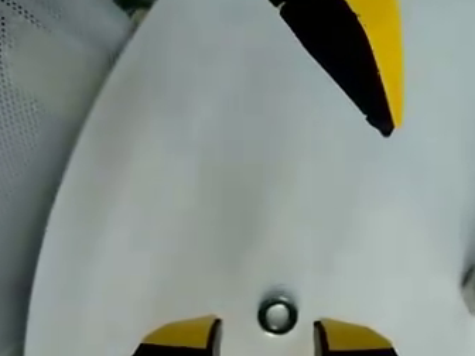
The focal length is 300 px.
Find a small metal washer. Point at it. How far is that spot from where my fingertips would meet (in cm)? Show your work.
Where the fingertips would meet: pixel (262, 327), depth ≈ 12.5 cm
Small metal washer: pixel (279, 314), depth ≈ 13.5 cm
Ahead = object depth - fingertip depth = 13.5 - 12.5 = 1.0 cm
Right of the fingertips ≈ 0.8 cm
Down from the fingertips ≈ -0.3 cm
Straight-line distance = √(ahead² + right² + down²) = √(1.0² + 0.8² + (-0.3)²) = 1.3 cm
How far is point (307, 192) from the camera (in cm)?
15.0
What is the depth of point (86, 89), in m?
0.18
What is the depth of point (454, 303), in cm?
13.0
